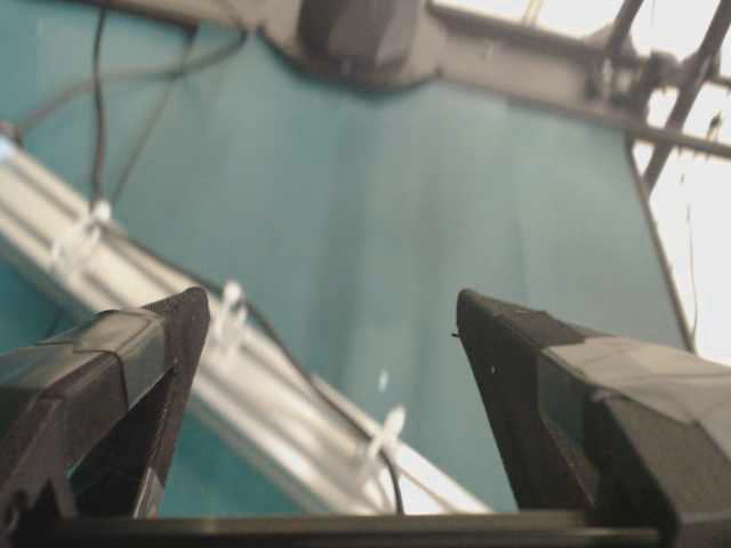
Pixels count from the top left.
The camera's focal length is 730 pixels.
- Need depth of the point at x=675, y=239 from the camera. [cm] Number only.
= 68
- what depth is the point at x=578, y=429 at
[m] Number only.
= 0.10
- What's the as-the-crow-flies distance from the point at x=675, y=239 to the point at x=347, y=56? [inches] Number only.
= 14
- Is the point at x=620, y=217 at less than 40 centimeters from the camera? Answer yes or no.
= No
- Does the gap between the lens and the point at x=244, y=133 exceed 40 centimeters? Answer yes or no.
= Yes
